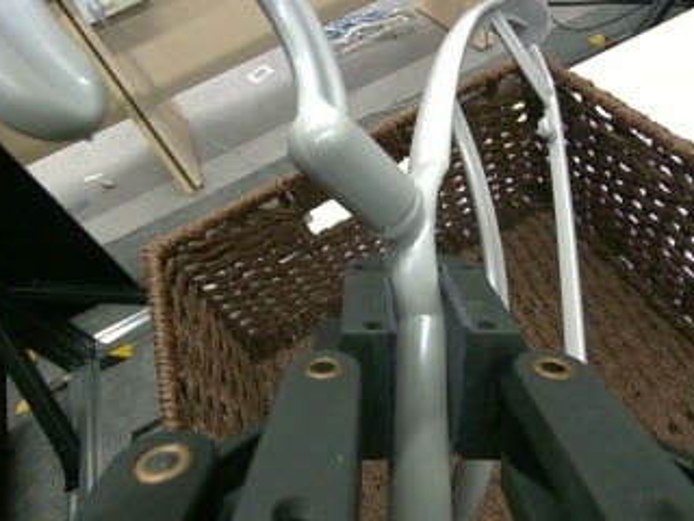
Can you tell how far the basket near x=669, y=261 is from the camera (millimetres)? A rough figure will do.
Approximately 239 mm.
Can you tell how far the point at x=443, y=339 is from the camera (millimetres)? A rough figure will do.
Approximately 89 mm.
Can you tell how far the point at x=419, y=315 is from the camera (millimetres)? A rough figure will do.
Approximately 91 mm.
Can you tell how far the point at x=213, y=198 is from the camera (millimetres)? A rough figure will do.
Approximately 1554 mm.
Can you tell how far the point at x=525, y=100 is from the camera (millimetres)? A rough figure will do.
Approximately 287 mm.
Can you tell how far the point at x=603, y=202 is from the camera (millimetres)? A rough figure will do.
Approximately 270 mm.
the depth at the point at x=146, y=370 (millimetres)? A rough figure will do.
Approximately 1152 mm.
What's the distance to the point at x=536, y=157 from the camera position (millimetres)? A rough figure will do.
Approximately 310 mm.
